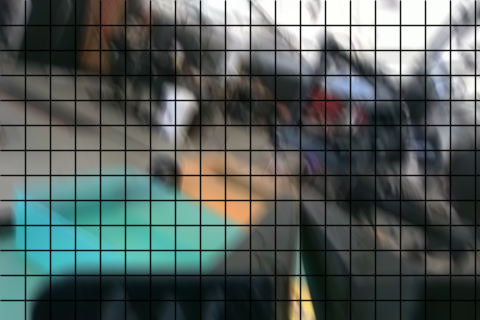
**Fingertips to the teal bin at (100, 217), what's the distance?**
around 43cm

